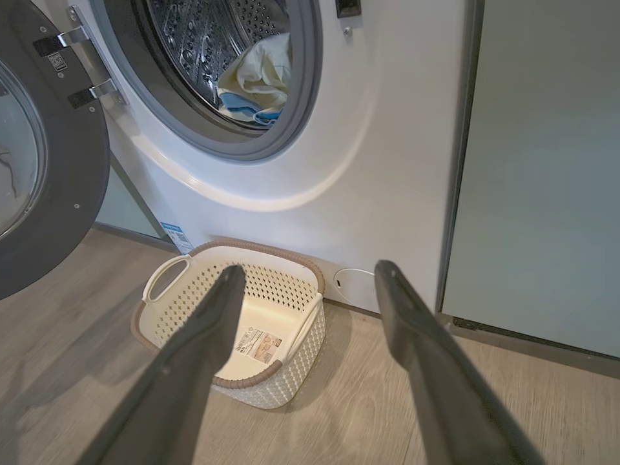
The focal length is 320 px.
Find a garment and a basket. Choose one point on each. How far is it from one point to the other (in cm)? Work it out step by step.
Garment: at (252, 84), depth ≈ 51.4 cm
Basket: at (287, 281), depth ≈ 56.1 cm
Offset in the image plane ≈ 33.6 cm
Depth offset = 56.1 - 51.4 = 4.7 cm
Distance = √(offset in the image plane² + depth offset²) = √(33.6² + 4.7²) = 33.9 cm
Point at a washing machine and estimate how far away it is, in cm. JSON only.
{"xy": [66, 81], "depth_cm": 41.7}
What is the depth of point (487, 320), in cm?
42.5
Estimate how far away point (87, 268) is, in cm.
88.7
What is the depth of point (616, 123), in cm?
21.6
